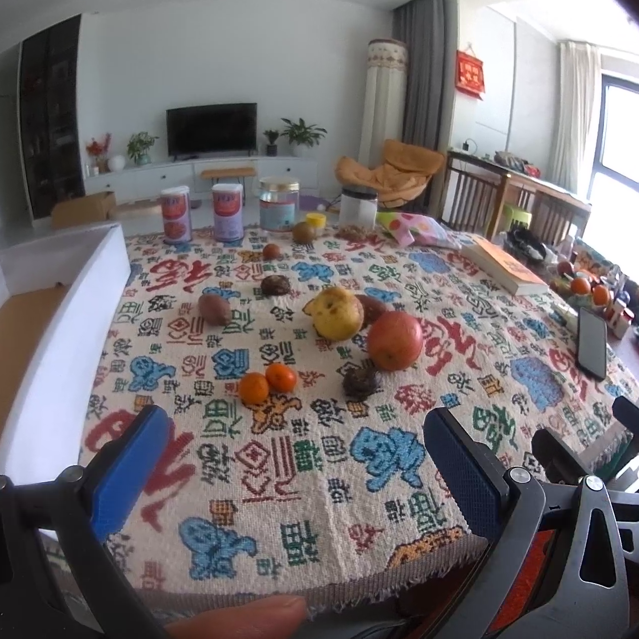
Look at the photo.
(1) Which object has the smaller footprint in reality, the brown oval fruit at x=215, y=308 or the yellow pear?
[A] the brown oval fruit
[B] the yellow pear
Solution: A
(2) The direction from the patterned cloth at x=298, y=455 to the red apple in the image: down or up?
[A] down
[B] up
Solution: B
(3) With respect to the picture, does the patterned cloth at x=298, y=455 head down or up to reach the yellow pear?
[A] up
[B] down
Solution: A
(4) Horizontally, relative to the white box at x=63, y=340, is the brown oval fruit at x=215, y=308 left or right in the picture?
[A] right
[B] left
Solution: A
(5) Starting at the white box at x=63, y=340 in the picture, would you move down or up to reach the patterned cloth at x=298, y=455?
[A] up
[B] down
Solution: B
(6) Going by the photo, to move the yellow pear to where the white box at x=63, y=340 is, would you go right or left?
[A] left
[B] right
Solution: A
